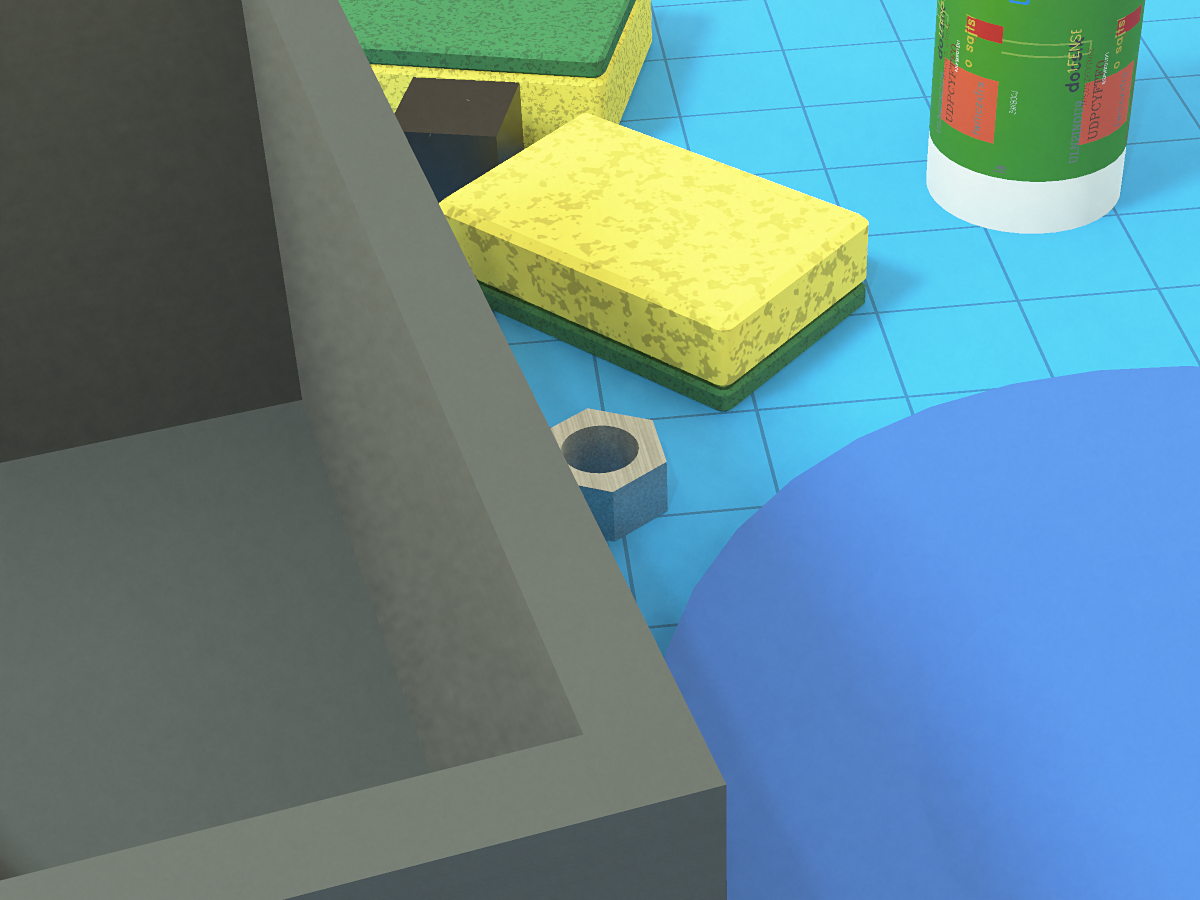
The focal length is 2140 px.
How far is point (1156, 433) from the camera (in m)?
0.449
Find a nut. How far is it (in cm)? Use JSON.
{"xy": [616, 468], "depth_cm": 46.2}
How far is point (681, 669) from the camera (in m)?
0.393
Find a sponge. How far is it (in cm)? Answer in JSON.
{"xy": [660, 258], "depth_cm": 48.7}
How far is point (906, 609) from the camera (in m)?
0.414
